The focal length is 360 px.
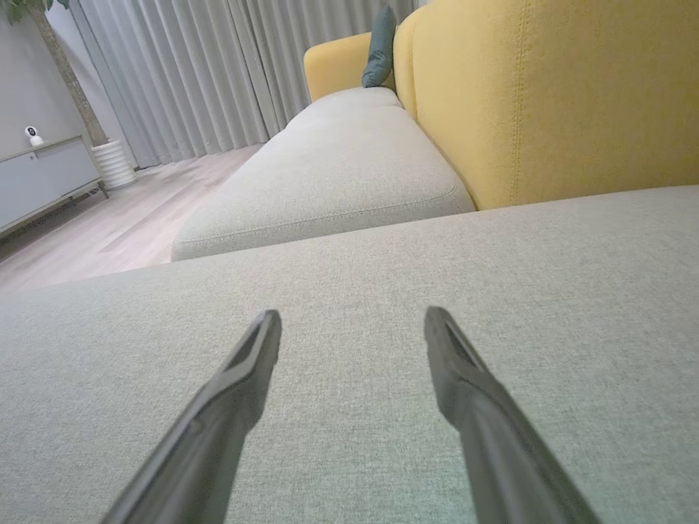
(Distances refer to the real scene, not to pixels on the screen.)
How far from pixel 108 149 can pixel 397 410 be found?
11.989ft

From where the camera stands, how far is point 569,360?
193mm

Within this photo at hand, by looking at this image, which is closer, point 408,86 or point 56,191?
point 408,86

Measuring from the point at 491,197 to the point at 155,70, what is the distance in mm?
3883

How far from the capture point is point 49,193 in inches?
93.48

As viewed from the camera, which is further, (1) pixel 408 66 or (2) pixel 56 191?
(2) pixel 56 191

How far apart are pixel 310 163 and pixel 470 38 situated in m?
0.37

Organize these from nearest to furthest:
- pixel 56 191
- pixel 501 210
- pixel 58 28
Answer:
pixel 501 210, pixel 56 191, pixel 58 28

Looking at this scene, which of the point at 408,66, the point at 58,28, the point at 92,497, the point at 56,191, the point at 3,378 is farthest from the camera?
the point at 58,28

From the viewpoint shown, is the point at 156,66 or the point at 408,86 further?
the point at 156,66

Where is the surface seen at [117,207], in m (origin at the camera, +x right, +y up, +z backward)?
(-1.617, 0.377, -2.510)

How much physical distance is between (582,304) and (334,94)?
2.41 metres

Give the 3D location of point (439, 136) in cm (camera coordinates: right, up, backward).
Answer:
(22.6, 31.4, -92.8)

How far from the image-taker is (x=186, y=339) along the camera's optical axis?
0.28 m

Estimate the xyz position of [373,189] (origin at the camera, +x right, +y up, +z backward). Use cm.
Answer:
(4.0, 12.2, -62.1)

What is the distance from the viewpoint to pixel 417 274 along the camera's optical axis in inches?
11.63

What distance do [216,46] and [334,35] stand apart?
1.07 m

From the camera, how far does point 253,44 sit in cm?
332.5

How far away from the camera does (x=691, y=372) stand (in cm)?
17.3

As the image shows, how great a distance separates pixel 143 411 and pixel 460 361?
0.725ft

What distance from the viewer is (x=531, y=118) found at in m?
0.47

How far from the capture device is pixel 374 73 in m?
2.20

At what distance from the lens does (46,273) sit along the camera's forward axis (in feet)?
5.41
